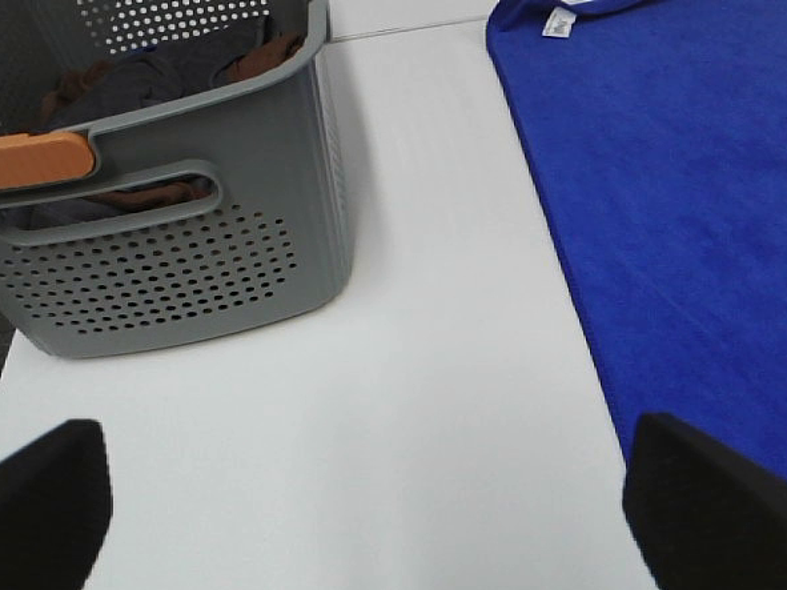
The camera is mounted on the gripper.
How far past the fingertips, in the pointing direction, is the orange handle?
Answer:
20.4 cm forward.
Q: in the tool frame, how should the end effector translate to align with the orange handle?
Answer:
Go 15.9 cm to the left and 2.1 cm up.
